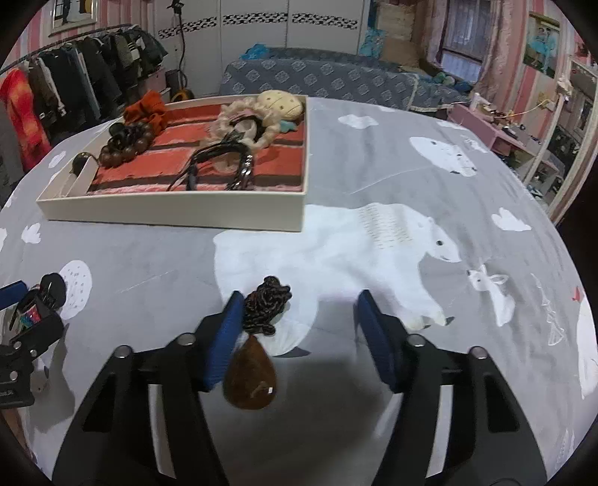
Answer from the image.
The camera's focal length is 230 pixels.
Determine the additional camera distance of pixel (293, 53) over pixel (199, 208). The difference in camera distance, pixel (293, 53) minus pixel (199, 208), is 211.4 cm.
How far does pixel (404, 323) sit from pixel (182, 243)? From pixel (182, 243) to pixel (404, 323) it is 15.8 cm.
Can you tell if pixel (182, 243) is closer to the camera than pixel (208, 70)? Yes.
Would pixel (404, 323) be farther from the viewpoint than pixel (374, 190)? No.
